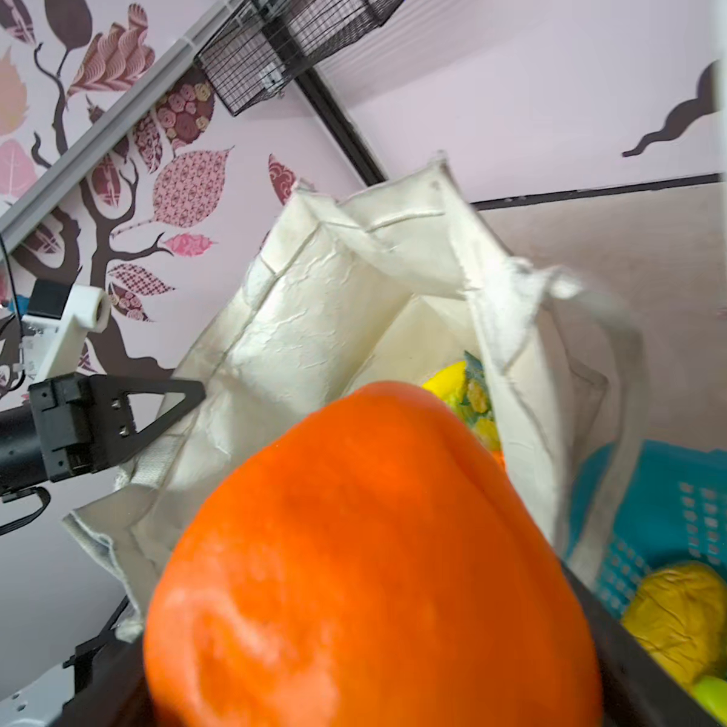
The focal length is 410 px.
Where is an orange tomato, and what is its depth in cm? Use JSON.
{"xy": [363, 594], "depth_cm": 5.7}
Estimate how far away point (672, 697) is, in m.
0.06
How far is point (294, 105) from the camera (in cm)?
74.5
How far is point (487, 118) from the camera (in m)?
0.62
